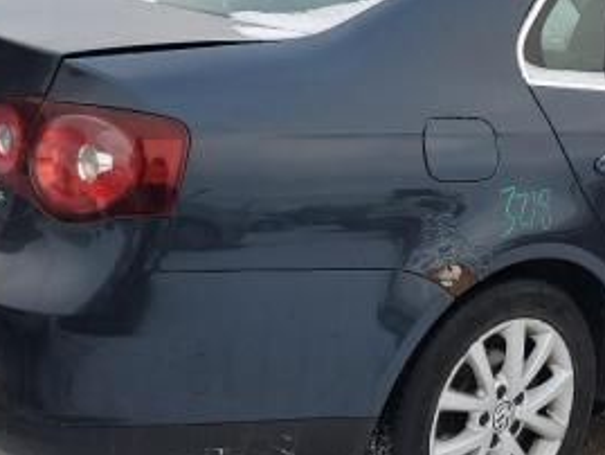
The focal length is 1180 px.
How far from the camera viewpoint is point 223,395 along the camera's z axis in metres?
2.37

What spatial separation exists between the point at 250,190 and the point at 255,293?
204 mm

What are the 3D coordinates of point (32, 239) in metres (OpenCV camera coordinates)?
(-0.51, 0.02, 2.33)

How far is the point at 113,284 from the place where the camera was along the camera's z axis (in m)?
2.25

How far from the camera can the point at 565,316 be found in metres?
2.84

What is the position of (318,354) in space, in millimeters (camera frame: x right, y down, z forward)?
(33, 259, 2424)

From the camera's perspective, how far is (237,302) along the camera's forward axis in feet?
7.63

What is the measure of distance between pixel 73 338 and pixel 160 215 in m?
0.28

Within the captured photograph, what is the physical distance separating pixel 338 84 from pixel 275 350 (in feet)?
1.82

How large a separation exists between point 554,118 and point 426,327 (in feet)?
1.98

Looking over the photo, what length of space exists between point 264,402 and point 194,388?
0.50 feet

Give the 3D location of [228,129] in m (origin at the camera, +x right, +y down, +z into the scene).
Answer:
(-0.14, -0.19, 2.29)

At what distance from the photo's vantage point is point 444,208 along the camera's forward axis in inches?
98.6

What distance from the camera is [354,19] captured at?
2547mm

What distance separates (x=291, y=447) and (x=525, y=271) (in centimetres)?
70

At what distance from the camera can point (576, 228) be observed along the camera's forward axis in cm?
274

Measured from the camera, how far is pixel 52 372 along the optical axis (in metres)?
2.29

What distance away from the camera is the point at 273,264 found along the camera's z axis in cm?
234
